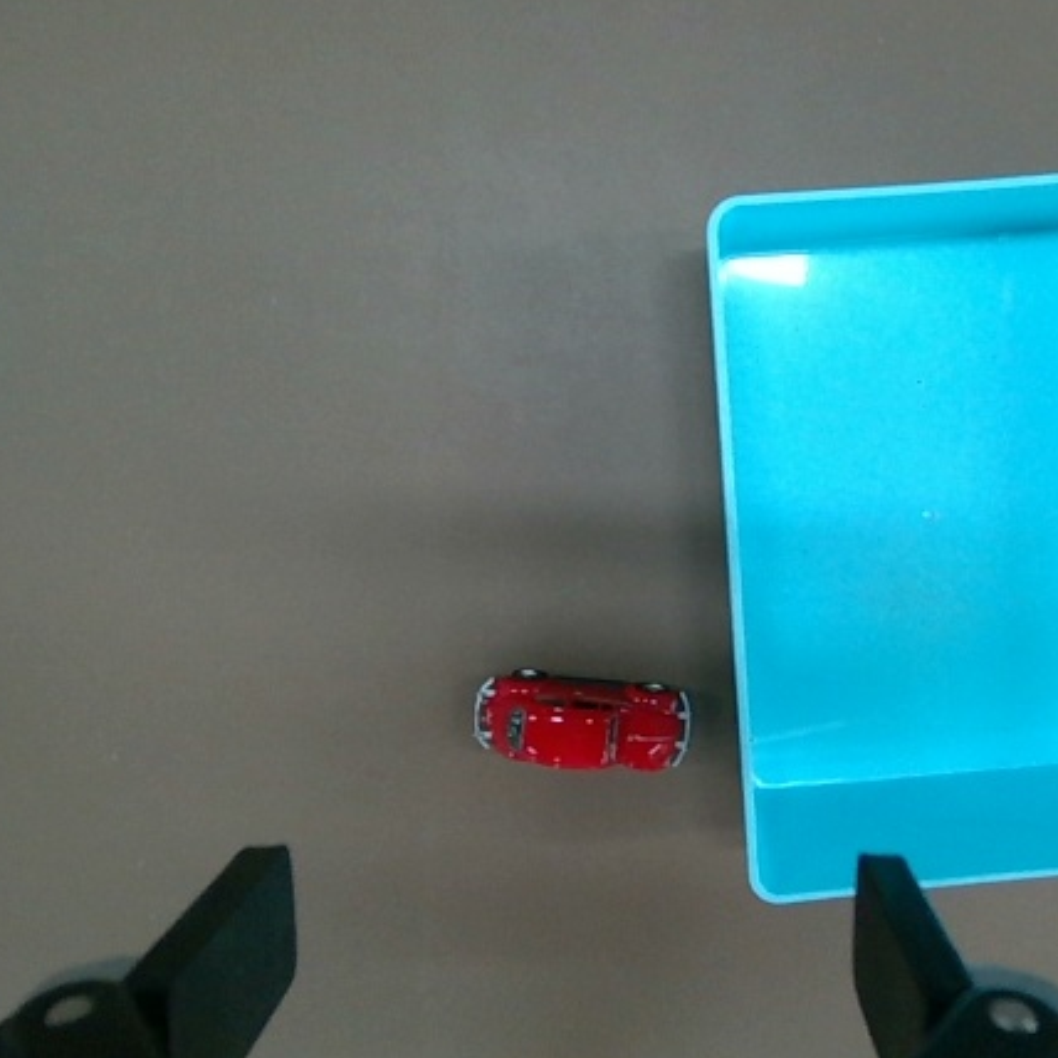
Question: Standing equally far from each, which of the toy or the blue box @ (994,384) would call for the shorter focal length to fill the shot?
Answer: The blue box

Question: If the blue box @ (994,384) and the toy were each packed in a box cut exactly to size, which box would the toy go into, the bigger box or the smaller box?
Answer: The smaller box

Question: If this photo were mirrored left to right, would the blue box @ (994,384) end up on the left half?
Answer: Yes

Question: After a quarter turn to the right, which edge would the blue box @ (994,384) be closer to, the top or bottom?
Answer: Bottom

